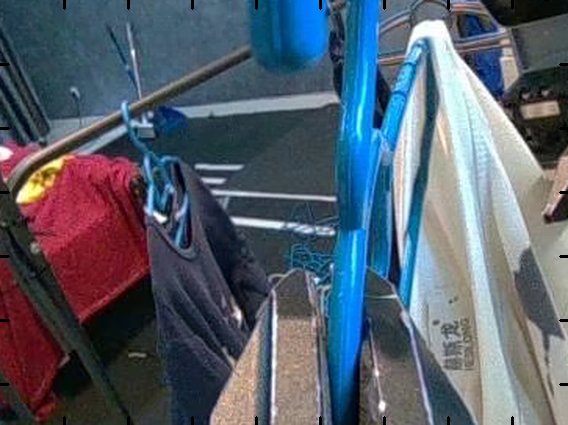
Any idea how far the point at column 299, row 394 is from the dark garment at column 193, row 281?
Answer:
Roughly 765 mm.
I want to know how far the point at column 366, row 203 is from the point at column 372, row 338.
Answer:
Around 20 mm, point to point.
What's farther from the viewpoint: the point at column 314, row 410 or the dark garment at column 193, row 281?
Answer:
The dark garment at column 193, row 281, by depth.
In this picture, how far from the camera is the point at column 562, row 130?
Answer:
Approximately 318 mm.
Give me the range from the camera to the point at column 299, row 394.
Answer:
It's about 73 mm away.
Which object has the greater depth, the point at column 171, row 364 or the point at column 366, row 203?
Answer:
Farther: the point at column 171, row 364
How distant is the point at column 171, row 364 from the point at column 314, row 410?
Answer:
Somewhere around 753 mm.
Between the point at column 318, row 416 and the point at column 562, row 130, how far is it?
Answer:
That's roughly 290 mm.
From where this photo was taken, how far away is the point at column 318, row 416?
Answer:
It's about 71 mm away.
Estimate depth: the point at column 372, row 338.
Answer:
It's about 81 mm away.
